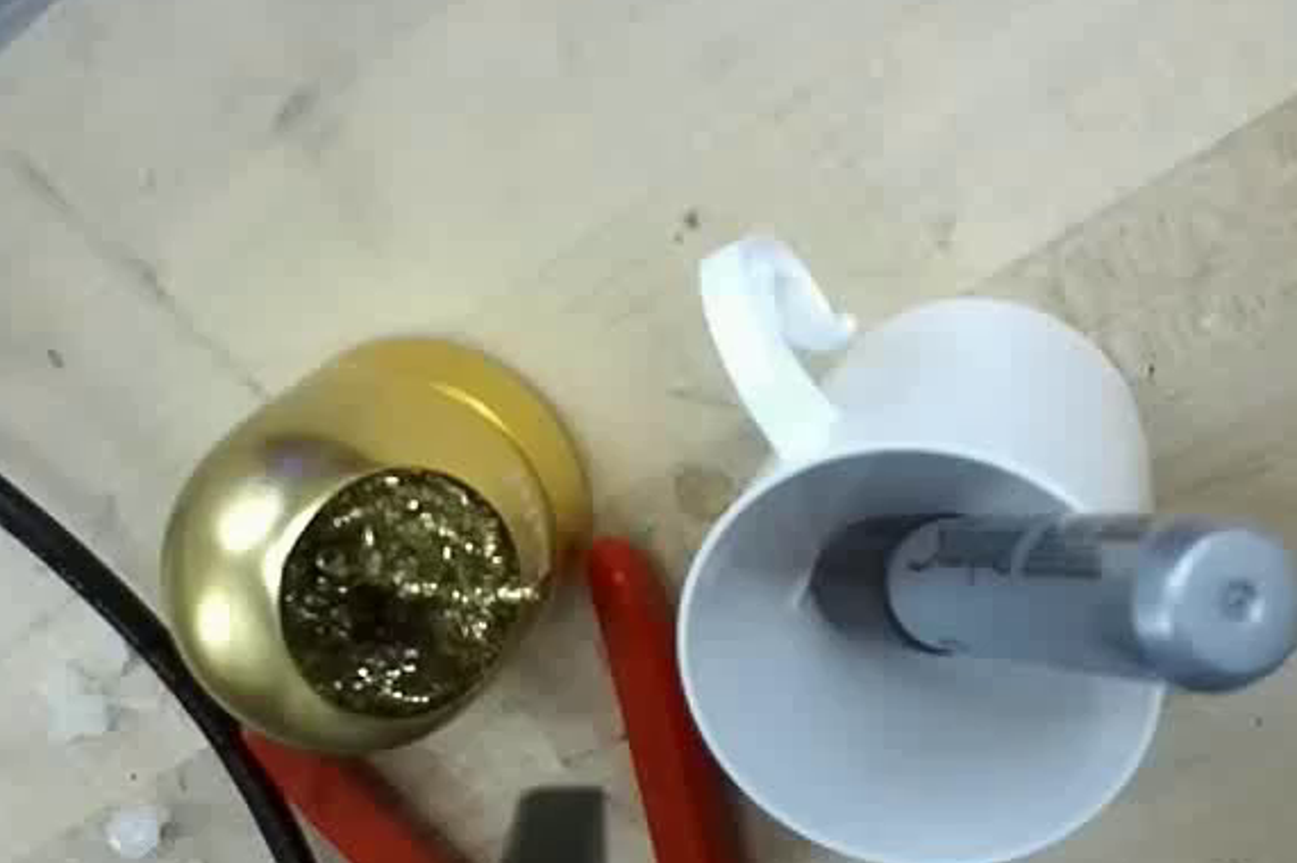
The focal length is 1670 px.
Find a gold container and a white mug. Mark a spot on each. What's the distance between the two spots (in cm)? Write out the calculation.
Gold container: at (380, 509), depth ≈ 28.7 cm
White mug: at (934, 764), depth ≈ 26.3 cm
Difference across the image ≈ 10.2 cm
Depth difference = 28.7 - 26.3 = 2.4 cm
Straight-line distance = √(difference across the image² + depth difference²) = √(10.2² + 2.4²) = 10.5 cm
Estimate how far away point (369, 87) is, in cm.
30.6
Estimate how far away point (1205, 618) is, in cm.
18.2
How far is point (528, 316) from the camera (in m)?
0.322
